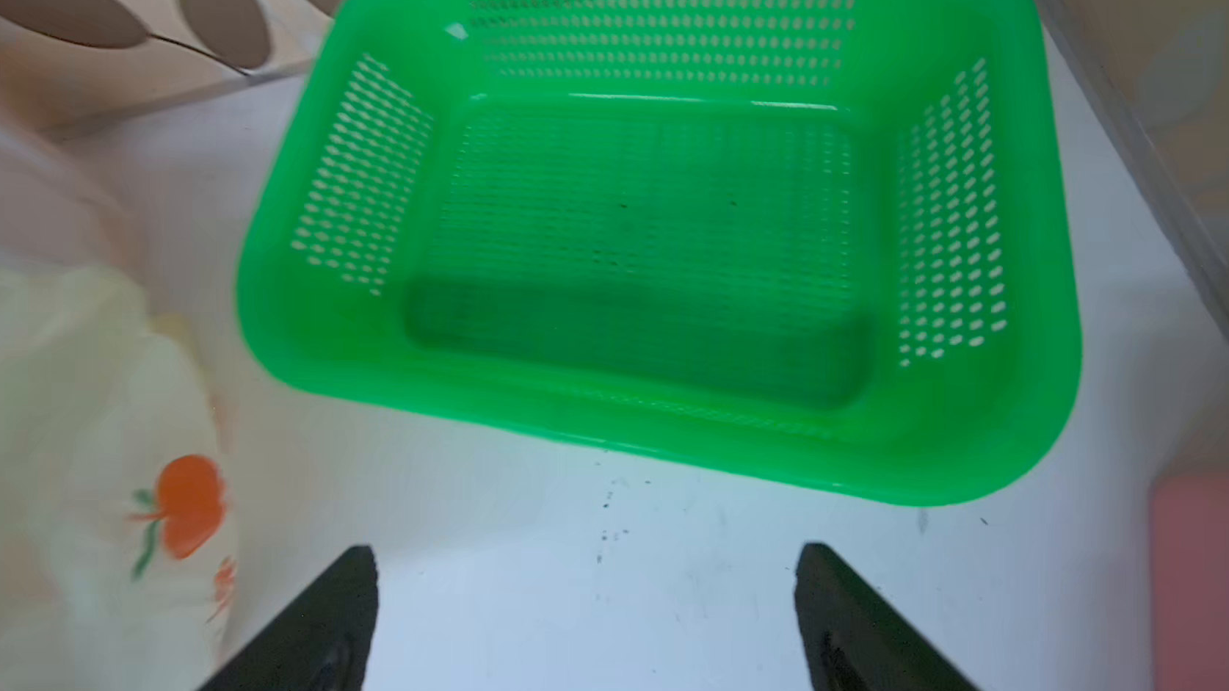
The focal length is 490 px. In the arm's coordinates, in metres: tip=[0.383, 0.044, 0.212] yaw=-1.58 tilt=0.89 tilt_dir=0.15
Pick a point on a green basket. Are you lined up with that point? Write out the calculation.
Green basket: pixel (664, 203)
Spot straight below the gripper: (647, 548)
Offset right in the picture: about 0.020 m
Offset up in the picture: about 0.197 m
Picture right, in the arm's axes = (cos(yaw), sin(yaw)) = (cos(-1.58), sin(-1.58)) = (-0.009, -1.000)
Picture up, in the arm's axes = (-sin(yaw), cos(yaw)) = (1.000, -0.009)
Move = offset right * picture right + offset up * picture up = 0.020 * (-0.009, -1.000) + 0.197 * (1.000, -0.009) = (0.197, -0.022) m
Target = tip + move = (0.383, 0.044) + (0.197, -0.022) = (0.580, 0.022) m
Distance to move = sqrt(0.197^2 + (-0.022)^2) = 0.198 m
Lined up (within 0.02 m)? 0.198 >= 0.02, so no
